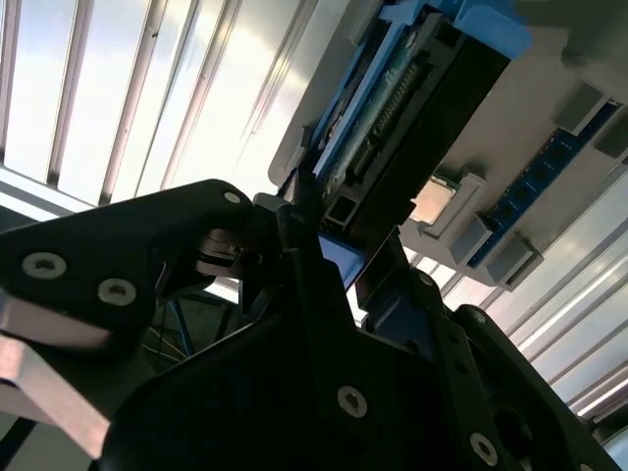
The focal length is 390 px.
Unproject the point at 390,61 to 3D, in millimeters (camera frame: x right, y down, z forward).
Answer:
(26, -57, 129)

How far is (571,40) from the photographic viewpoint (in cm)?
11.6

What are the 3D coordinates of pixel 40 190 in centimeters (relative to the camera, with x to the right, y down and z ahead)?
(-20.9, -3.2, 29.5)

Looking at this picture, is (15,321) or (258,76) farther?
(258,76)

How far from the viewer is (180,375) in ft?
0.215

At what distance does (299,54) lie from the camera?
24.0cm

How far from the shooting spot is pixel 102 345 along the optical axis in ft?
0.211

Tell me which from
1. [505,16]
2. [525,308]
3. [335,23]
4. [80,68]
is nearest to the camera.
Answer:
[505,16]

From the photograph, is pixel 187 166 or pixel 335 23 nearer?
pixel 335 23

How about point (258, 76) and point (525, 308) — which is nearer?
point (258, 76)

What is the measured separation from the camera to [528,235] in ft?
0.949

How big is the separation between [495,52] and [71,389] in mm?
115

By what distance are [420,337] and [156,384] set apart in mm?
66

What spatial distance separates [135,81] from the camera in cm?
25.4

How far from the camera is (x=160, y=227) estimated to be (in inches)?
3.46

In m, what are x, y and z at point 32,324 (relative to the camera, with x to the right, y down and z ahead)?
(-0.045, 0.015, 0.062)

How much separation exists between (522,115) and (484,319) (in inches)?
7.03

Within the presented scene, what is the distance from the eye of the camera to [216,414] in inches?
2.44

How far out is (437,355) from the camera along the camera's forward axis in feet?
0.295

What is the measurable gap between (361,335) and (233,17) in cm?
21.6

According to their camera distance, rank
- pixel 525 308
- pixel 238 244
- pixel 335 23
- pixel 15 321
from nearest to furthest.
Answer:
pixel 15 321, pixel 238 244, pixel 335 23, pixel 525 308

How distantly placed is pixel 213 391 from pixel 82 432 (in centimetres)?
2.2

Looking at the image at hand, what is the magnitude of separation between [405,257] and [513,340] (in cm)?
28.1
